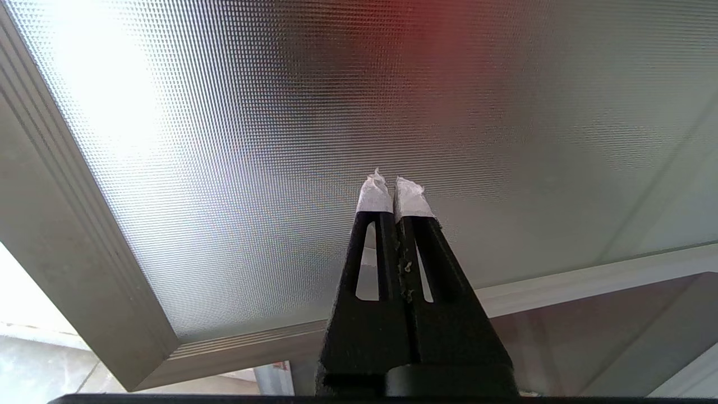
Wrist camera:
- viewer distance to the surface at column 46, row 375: 109 centimetres
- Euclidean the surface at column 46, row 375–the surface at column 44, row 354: 8 centimetres
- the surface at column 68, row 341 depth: 112 centimetres
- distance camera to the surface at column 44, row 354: 113 centimetres
